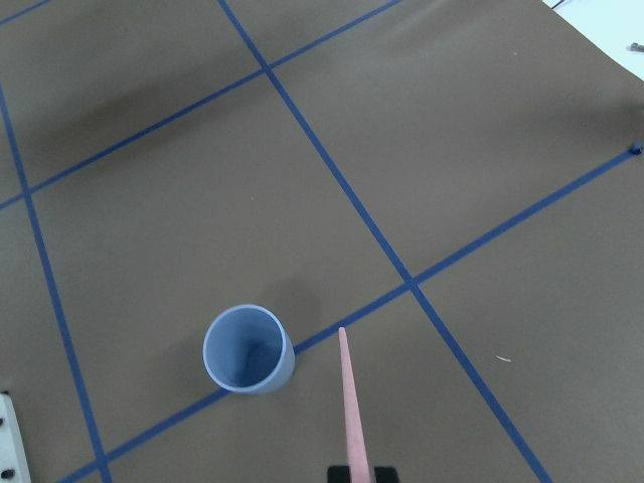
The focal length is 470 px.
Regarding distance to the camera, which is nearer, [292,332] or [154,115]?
[292,332]

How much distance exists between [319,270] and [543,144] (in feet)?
1.078

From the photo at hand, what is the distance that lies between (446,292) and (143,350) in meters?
0.363

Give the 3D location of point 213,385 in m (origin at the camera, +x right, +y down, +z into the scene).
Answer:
(-0.124, 0.165, 0.526)

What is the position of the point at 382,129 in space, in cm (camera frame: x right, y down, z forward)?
(8.2, -15.2, 63.6)

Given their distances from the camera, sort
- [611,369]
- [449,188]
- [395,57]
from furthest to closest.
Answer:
[395,57]
[449,188]
[611,369]

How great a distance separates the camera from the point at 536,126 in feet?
1.989

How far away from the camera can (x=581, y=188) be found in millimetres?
561

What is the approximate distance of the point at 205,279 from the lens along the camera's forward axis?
58.1cm

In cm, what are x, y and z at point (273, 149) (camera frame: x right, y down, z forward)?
(-6.9, -12.6, 64.7)

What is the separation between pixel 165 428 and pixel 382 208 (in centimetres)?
35.9

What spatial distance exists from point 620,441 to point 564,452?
55 millimetres

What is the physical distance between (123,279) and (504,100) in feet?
1.828

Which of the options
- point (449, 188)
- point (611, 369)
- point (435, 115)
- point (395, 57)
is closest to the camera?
point (611, 369)

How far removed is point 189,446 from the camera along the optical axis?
1.650 ft

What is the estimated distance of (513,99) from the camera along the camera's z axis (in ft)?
2.063

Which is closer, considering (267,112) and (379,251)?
(379,251)

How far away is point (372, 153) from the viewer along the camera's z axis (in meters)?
0.622

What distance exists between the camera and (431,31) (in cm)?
70.0

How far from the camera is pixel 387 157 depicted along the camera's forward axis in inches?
24.29

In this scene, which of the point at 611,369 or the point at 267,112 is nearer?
the point at 611,369

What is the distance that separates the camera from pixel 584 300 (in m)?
0.508

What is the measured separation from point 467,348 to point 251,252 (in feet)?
0.920
